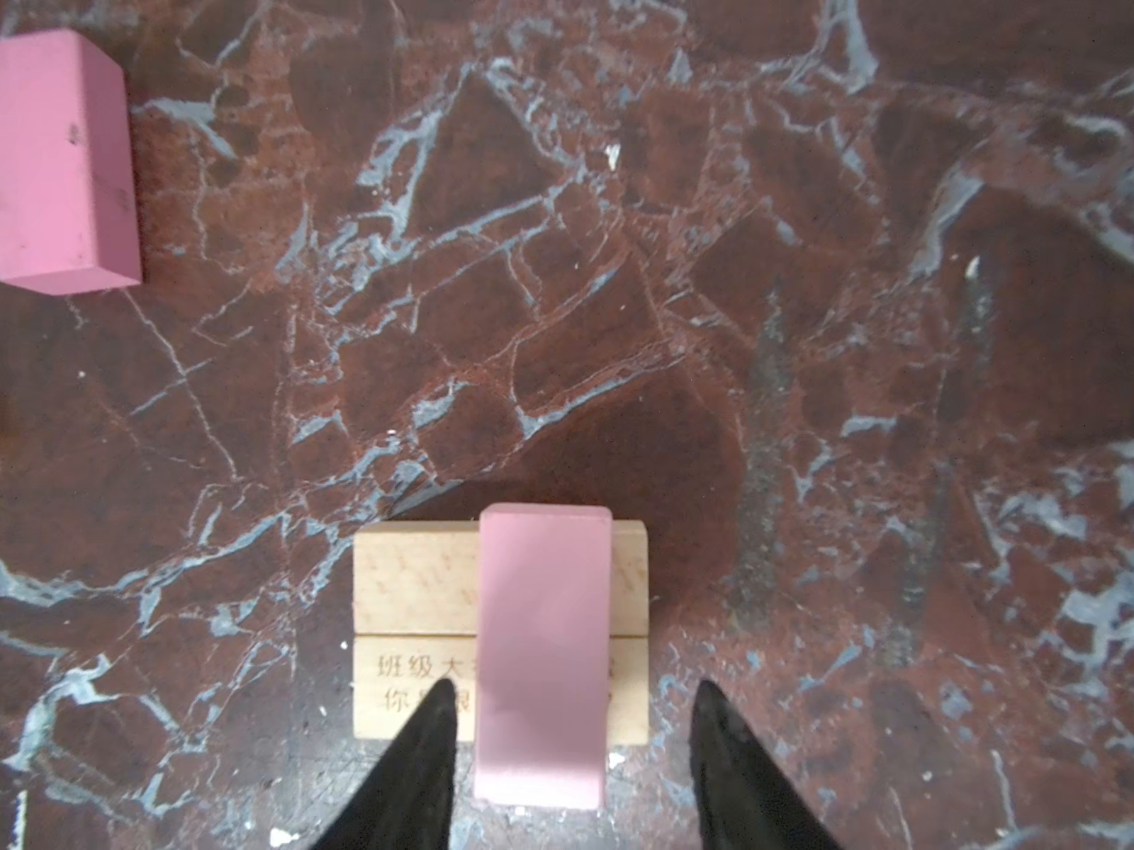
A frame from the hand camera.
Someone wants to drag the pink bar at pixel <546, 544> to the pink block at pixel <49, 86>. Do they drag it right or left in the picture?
left

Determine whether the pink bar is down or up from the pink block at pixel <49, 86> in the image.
down

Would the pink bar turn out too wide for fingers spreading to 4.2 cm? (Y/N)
N

